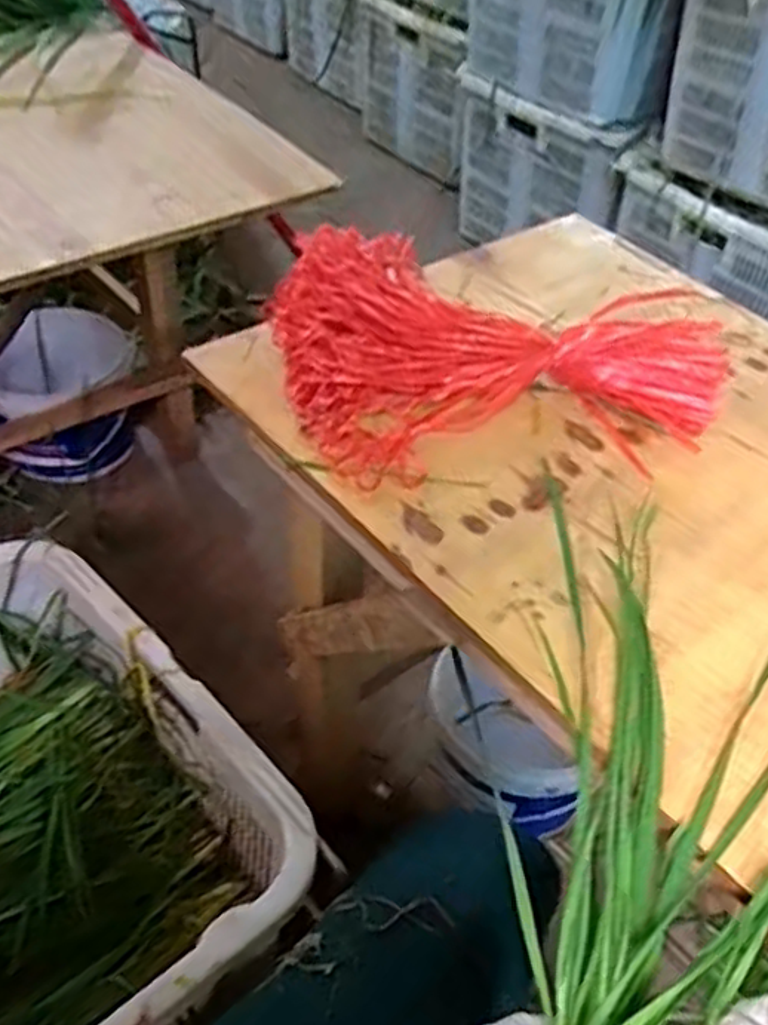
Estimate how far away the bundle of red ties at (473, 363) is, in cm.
67.0
